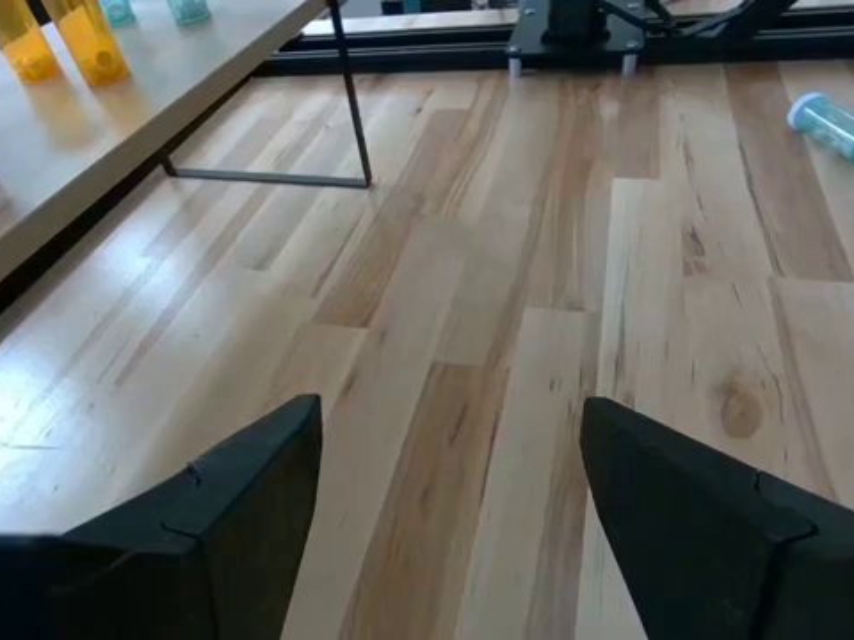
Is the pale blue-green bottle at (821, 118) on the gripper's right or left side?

right

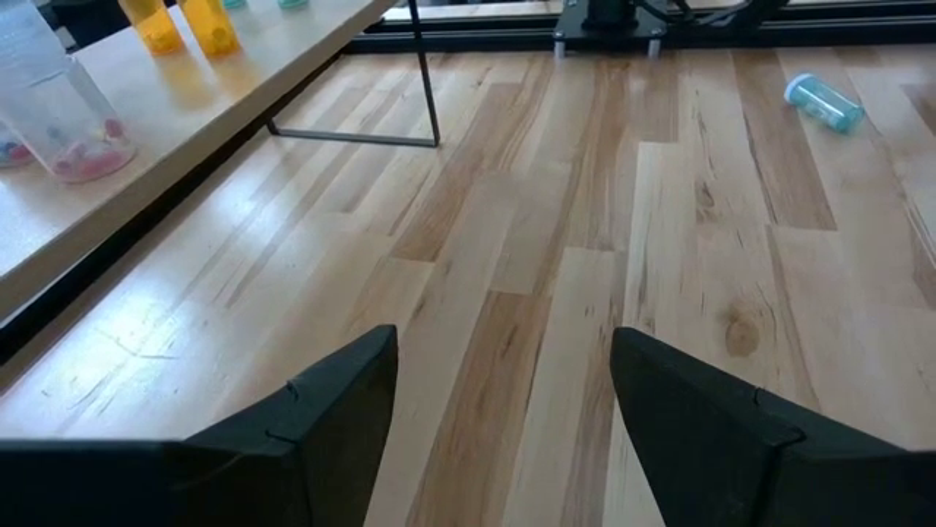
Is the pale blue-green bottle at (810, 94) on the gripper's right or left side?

right

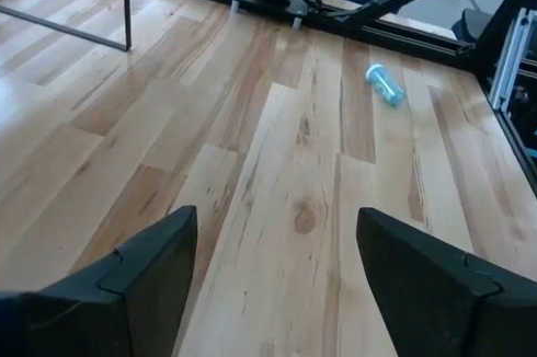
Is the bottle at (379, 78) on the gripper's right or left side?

right

